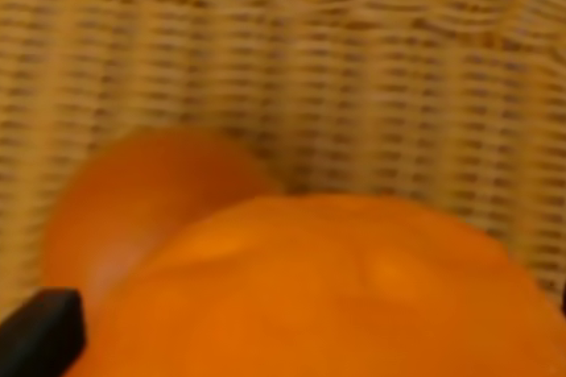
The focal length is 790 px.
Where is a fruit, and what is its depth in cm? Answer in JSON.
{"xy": [155, 182], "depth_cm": 20.1}
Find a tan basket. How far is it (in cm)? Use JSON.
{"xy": [462, 21], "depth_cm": 26.6}
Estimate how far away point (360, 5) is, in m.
0.265
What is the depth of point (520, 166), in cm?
26.1
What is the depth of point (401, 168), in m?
0.260
